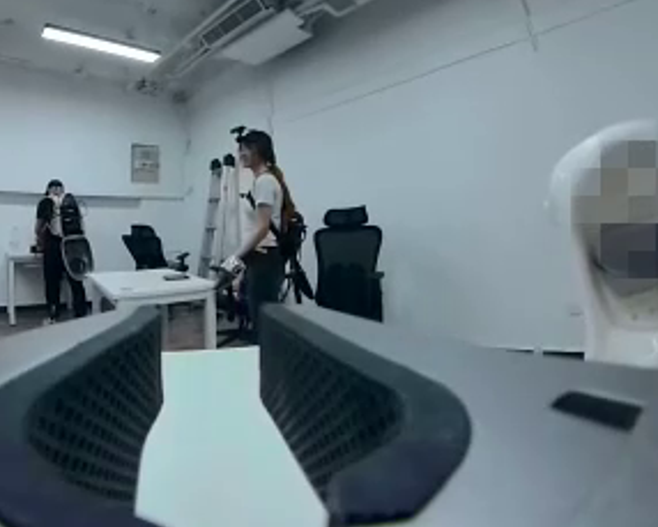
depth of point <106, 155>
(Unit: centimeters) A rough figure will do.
372 cm
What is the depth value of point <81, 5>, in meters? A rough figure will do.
2.15 m
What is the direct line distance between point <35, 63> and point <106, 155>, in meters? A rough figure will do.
1.53 m
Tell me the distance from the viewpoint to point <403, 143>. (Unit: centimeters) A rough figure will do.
291 cm
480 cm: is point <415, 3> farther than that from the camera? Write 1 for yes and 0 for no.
0
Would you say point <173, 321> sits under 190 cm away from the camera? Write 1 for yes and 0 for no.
0
